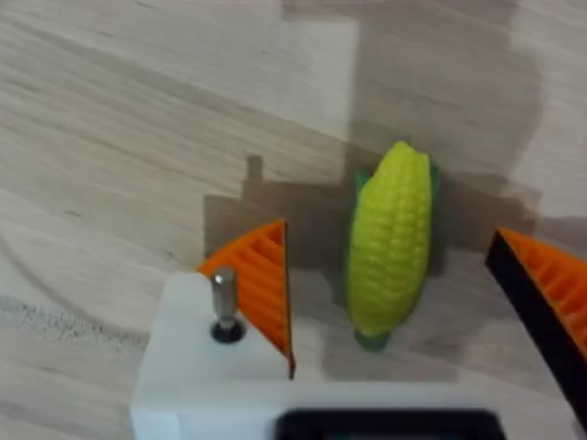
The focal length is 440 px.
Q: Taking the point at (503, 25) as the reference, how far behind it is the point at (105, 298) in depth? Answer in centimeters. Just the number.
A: 5.8
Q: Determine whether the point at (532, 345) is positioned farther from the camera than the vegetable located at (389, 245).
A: yes
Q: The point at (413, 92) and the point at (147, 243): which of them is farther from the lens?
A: point at (147, 243)
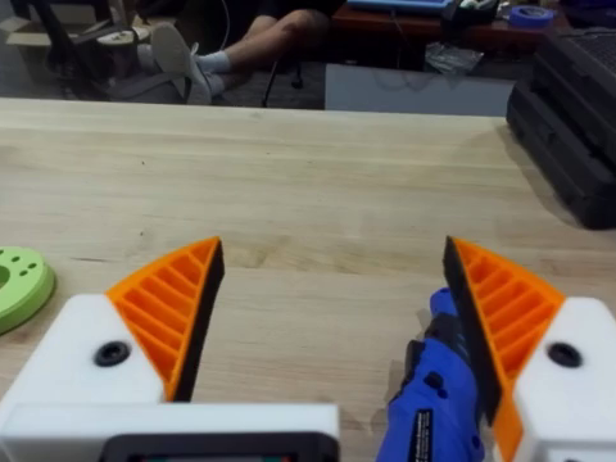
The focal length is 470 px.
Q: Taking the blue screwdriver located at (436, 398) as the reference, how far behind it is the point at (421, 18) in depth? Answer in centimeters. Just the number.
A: 104.9
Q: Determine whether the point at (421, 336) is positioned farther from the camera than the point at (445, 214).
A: no
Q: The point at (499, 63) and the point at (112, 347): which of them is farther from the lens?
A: point at (499, 63)
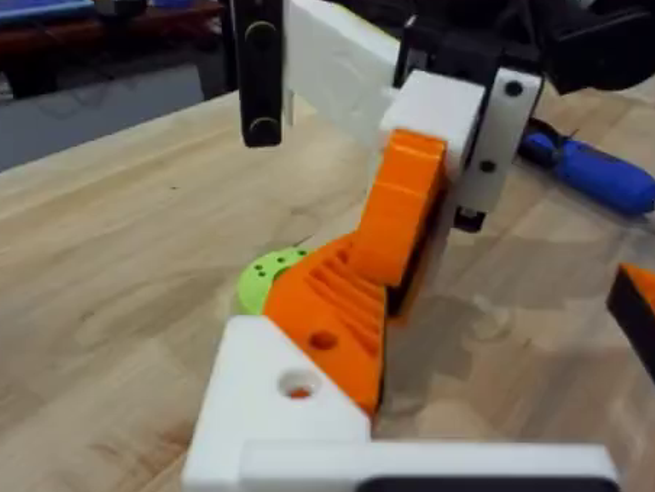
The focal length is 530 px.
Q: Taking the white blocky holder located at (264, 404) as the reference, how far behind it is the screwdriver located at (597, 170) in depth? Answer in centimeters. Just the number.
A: 40.3
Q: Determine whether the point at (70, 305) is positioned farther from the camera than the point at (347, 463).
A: yes
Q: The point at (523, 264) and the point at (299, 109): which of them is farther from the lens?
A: point at (299, 109)
